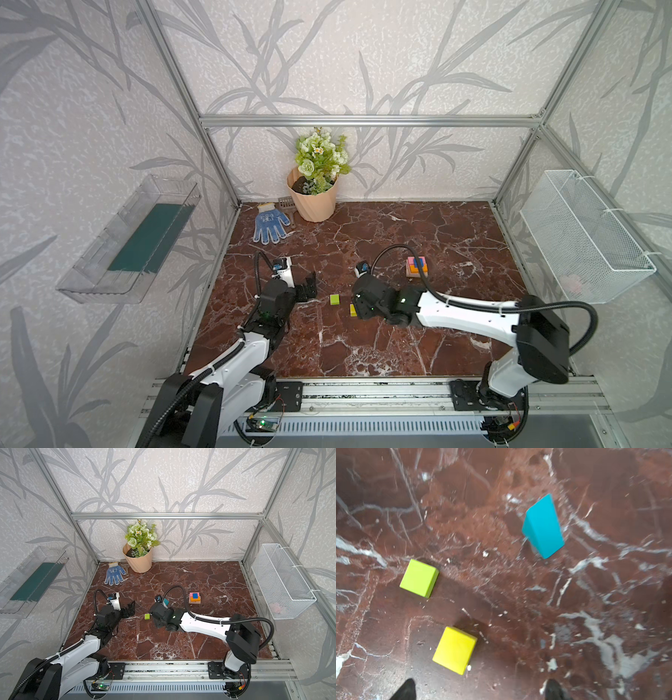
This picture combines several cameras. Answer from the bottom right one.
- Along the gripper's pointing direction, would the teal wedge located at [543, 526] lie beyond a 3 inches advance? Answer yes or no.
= Yes.
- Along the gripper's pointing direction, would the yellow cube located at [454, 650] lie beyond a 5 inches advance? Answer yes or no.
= No.
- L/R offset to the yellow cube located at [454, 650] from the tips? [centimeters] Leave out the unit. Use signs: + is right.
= -2.0
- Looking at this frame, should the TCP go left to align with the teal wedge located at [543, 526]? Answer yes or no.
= No.
